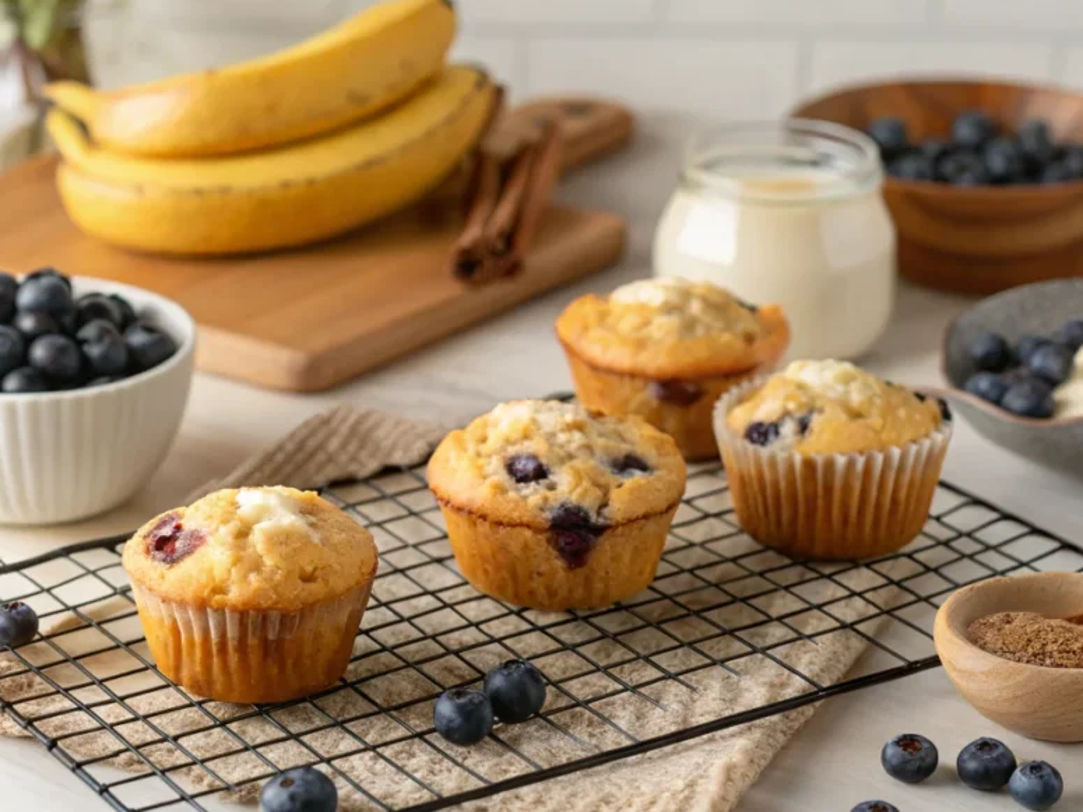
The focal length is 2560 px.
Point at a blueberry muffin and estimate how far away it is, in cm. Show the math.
Location: (556, 503)
Endpoints: (431, 489), (674, 512)
Span in pixels = √((674 - 431)² + (512 - 489)²) = 244 px
Real span ≈ 7.6 cm
Distance from the camera = focal length × real span / span in pixels = 2560 × 7.6 / 244 = 79.7 cm
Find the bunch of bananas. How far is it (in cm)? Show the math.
Location: (274, 137)
Endpoints: (60, 193), (493, 85)
Span in pixels = √((493 - 60)² + (193 - 85)²) = 446 px
Real span ≈ 17.6 cm
Distance from the camera = focal length × real span / span in pixels = 2560 × 17.6 / 446 = 101.0 cm
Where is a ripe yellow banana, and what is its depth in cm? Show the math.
Location: (275, 179)
Endpoints: (70, 213), (482, 132)
Span in pixels = √((482 - 70)² + (213 - 132)²) = 420 px
Real span ≈ 16.6 cm
Distance from the camera = focal length × real span / span in pixels = 2560 × 16.6 / 420 = 101.2 cm
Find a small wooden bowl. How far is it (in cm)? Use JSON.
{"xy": [1005, 213], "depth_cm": 99.9}
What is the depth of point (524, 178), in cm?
105.7
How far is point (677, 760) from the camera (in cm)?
72.7
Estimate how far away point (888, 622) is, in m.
0.79
